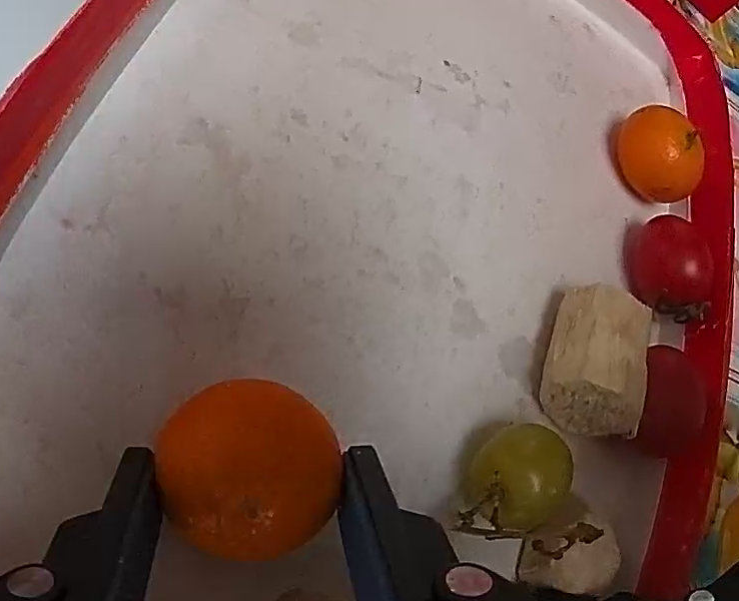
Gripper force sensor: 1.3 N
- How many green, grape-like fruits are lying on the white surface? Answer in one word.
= One
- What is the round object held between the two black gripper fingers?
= It looks like an orange citrus fruit.
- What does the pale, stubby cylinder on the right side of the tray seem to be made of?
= It seems to be made of a woody, fibrous plant material.
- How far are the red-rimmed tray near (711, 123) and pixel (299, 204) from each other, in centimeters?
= 18.6
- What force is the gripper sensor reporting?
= The gripper sensor is reporting 1.3 N.
